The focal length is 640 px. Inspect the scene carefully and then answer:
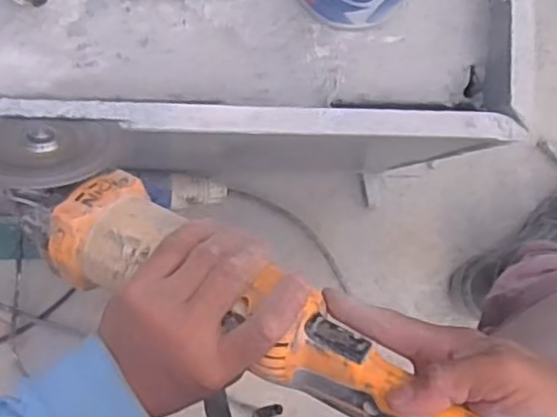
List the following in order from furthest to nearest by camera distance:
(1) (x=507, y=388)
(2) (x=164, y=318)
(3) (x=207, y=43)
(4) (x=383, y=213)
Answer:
(4) (x=383, y=213)
(3) (x=207, y=43)
(2) (x=164, y=318)
(1) (x=507, y=388)

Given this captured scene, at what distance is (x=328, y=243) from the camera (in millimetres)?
943

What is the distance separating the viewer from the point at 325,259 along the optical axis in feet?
2.983

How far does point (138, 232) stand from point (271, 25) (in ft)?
0.717

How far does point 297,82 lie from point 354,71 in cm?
4.8

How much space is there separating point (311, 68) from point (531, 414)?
0.315 metres

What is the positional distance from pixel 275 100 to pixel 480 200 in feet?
1.730

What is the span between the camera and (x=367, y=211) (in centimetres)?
94.4

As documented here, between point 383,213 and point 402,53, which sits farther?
point 383,213

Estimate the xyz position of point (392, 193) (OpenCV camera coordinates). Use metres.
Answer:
(0.168, -0.022, 0.945)

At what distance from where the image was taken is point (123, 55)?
1.662 ft

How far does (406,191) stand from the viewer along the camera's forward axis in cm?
94.8

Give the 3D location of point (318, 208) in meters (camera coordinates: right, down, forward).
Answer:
(0.058, 0.000, 0.935)

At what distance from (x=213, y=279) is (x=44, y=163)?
156 mm

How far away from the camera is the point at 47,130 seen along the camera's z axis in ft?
1.411

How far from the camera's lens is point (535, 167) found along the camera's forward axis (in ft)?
3.188

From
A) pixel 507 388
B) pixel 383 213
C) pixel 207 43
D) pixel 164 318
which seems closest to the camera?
pixel 507 388

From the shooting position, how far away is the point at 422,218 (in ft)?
3.133

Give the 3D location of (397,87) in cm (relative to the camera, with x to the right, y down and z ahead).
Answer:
(9.9, -10.1, 53.4)

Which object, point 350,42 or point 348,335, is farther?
point 350,42

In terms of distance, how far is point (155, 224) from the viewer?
403 mm

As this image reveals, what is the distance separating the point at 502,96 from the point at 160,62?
0.274 m

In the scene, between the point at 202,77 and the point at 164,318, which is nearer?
the point at 164,318
